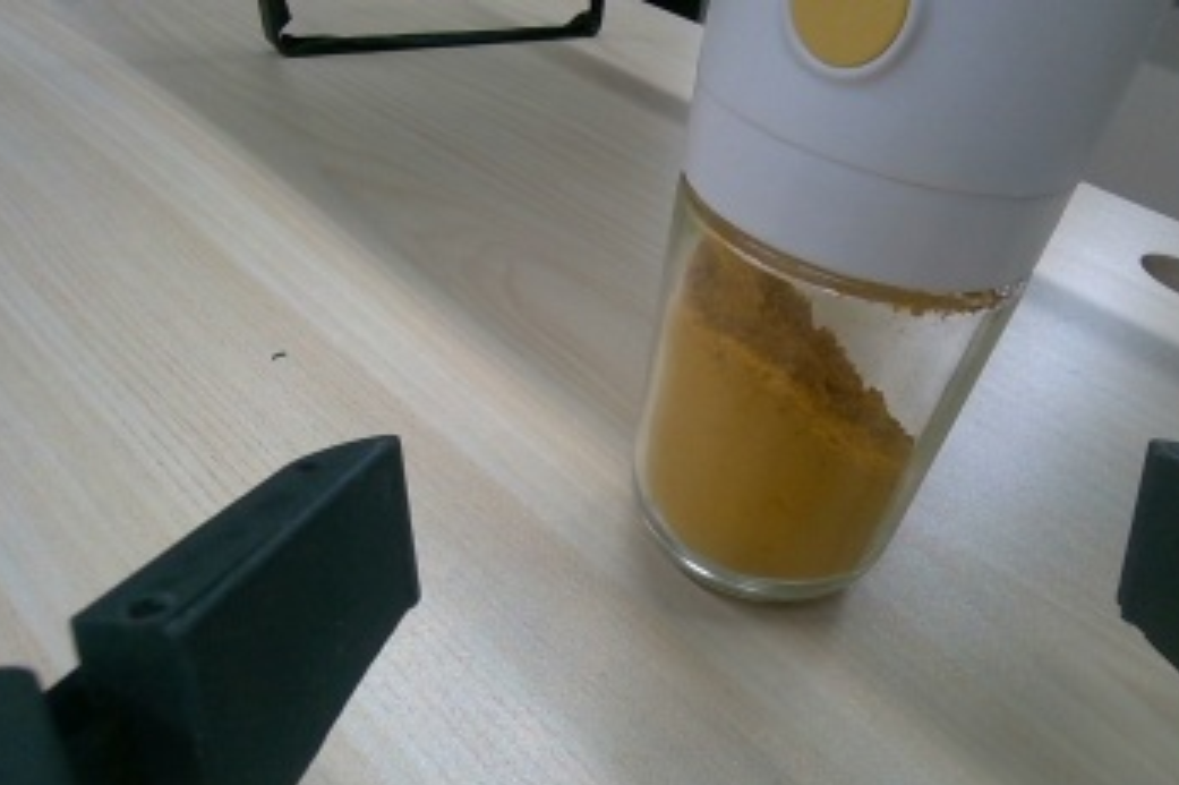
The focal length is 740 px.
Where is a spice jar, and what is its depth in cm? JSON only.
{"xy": [898, 117], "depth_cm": 8.1}
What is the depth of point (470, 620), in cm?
13.0
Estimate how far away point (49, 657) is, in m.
0.108
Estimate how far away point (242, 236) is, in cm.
20.2
